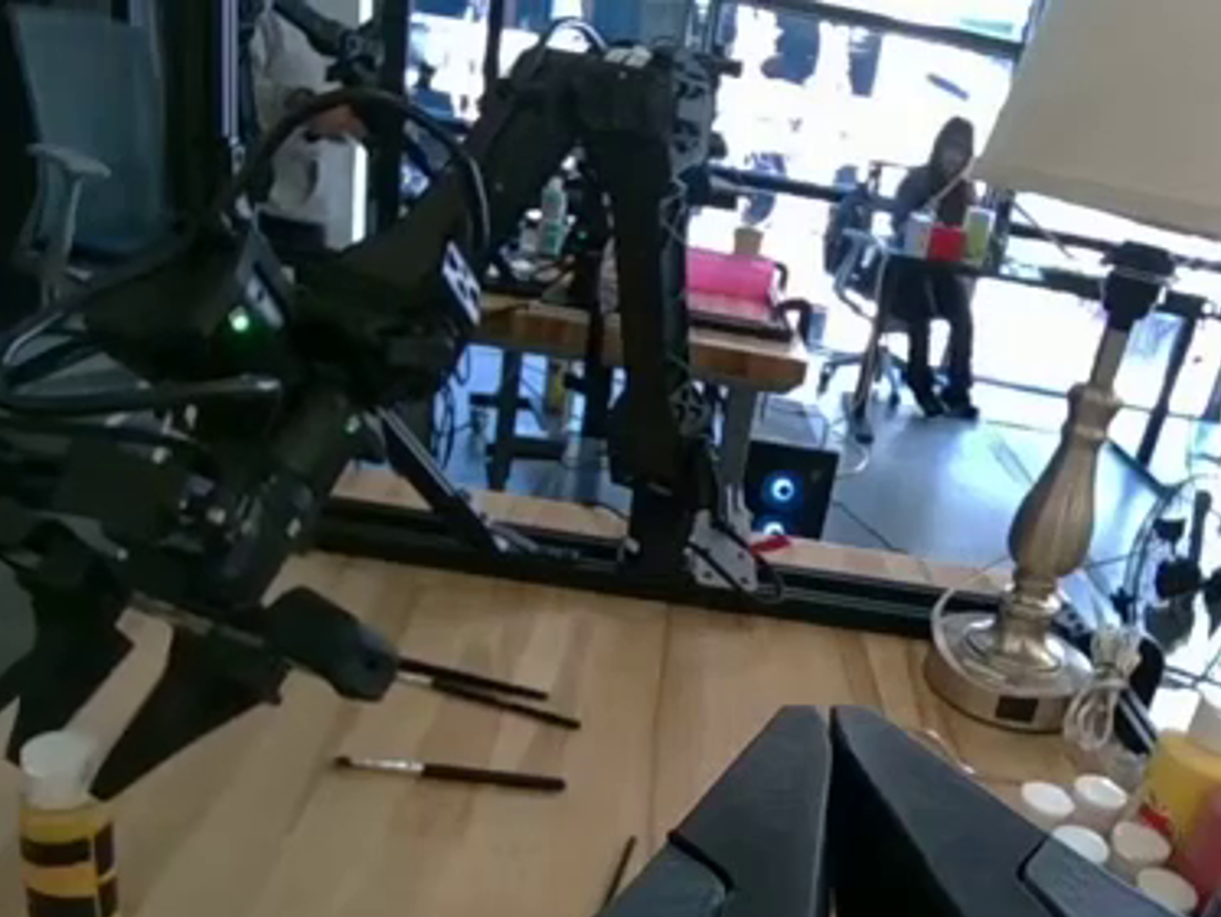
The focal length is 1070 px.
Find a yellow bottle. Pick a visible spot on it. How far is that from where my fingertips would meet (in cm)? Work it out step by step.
Where the fingertips would meet: pixel (847, 761), depth ~ 10.9 cm
Yellow bottle: pixel (1196, 765), depth ~ 50.1 cm
Forward = object depth - fingertip depth = 50.1 - 10.9 = 39.2 cm
Right of the fingertips ~ 20.4 cm
Down from the fingertips ~ 6.9 cm
Distance = sqrt(forward**2 + right**2 + down**2) = sqrt(39.2**2 + 20.4**2 + 6.9**2) = 44.7 cm
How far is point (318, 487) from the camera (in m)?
0.484
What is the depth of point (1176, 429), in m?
4.804
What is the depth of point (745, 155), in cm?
417.6
